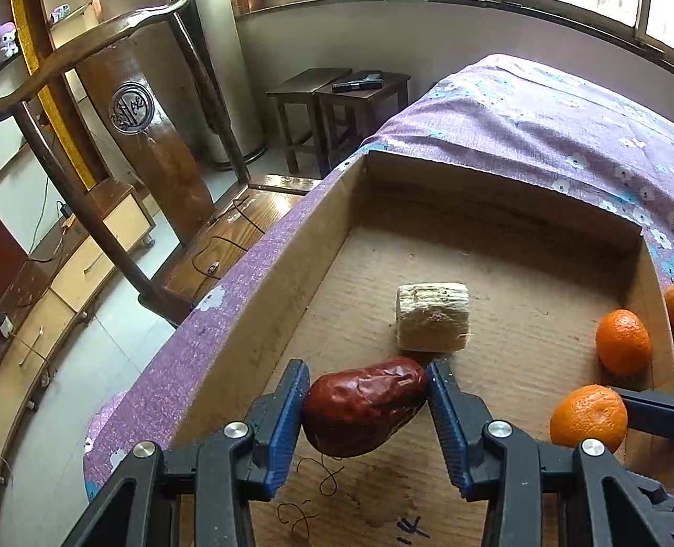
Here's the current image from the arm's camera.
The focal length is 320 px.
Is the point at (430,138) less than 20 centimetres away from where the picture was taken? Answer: no
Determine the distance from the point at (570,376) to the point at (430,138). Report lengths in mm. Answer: around 235 millimetres
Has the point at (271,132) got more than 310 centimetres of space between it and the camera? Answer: no
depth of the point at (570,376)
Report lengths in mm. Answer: around 129 millimetres
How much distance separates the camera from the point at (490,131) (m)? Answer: around 0.291 metres
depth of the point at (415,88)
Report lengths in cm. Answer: around 125.7 centimetres
